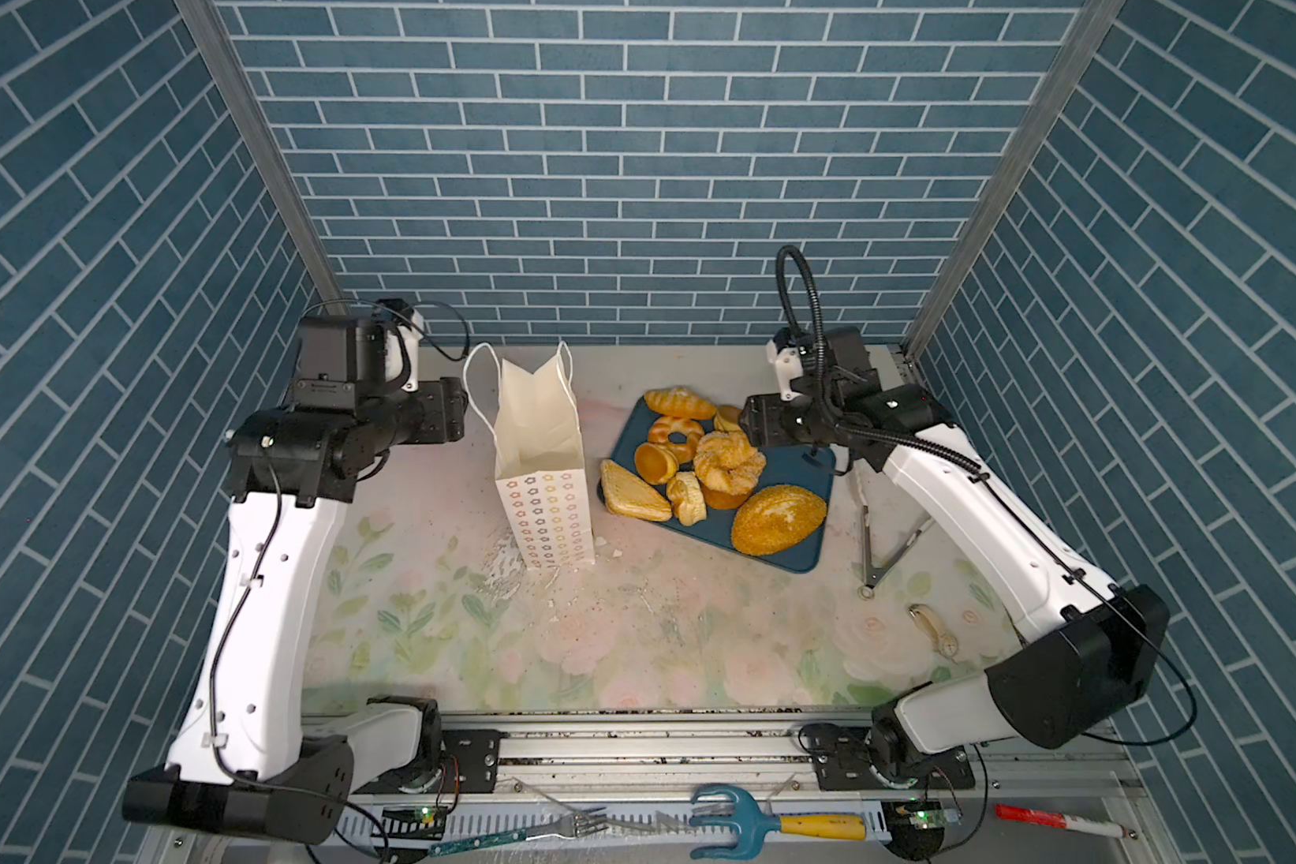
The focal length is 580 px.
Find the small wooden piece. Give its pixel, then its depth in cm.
(943, 643), 83.4 cm
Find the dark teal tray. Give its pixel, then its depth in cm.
(815, 474), 103.3 cm
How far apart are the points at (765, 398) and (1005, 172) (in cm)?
64.0
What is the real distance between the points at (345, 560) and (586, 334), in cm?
64.6
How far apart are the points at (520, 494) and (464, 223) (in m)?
0.560
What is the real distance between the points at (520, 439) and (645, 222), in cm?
45.1
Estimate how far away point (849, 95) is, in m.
0.884
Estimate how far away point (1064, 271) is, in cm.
86.3
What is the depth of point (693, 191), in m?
1.003
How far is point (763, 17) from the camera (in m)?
0.801
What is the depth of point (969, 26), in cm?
81.6
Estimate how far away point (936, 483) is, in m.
0.500
